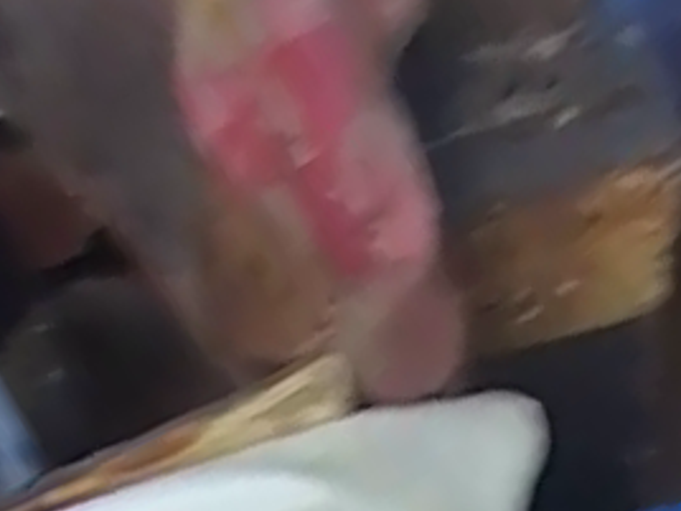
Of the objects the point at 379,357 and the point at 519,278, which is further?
the point at 519,278

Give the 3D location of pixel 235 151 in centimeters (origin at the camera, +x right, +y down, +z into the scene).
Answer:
(-4.2, -4.1, 59.0)

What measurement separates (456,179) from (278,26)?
0.272 m

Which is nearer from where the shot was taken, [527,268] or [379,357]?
[379,357]

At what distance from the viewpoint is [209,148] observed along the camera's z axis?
60.2cm

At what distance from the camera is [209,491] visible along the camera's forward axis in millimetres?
491

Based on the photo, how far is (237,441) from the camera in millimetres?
513

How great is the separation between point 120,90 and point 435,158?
0.695 feet

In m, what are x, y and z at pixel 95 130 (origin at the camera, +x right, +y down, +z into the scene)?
(-0.109, -0.055, 0.669)

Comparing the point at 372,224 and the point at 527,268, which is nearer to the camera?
the point at 372,224

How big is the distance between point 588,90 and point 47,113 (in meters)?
0.305

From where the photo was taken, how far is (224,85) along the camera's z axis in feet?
1.880

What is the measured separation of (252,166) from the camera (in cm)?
59.0

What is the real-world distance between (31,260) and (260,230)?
18.9 cm

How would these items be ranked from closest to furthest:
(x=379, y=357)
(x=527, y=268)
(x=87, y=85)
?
1. (x=379, y=357)
2. (x=87, y=85)
3. (x=527, y=268)

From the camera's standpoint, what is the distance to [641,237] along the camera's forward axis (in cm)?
85.8

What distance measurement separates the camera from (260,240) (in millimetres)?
586

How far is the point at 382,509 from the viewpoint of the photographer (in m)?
0.485

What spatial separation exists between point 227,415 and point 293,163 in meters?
0.121

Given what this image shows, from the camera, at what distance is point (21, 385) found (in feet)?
2.123

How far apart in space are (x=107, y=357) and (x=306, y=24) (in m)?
0.188

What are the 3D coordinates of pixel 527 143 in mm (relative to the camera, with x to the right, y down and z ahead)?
(104, -63, 811)

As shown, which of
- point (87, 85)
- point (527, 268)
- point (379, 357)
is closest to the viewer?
point (379, 357)
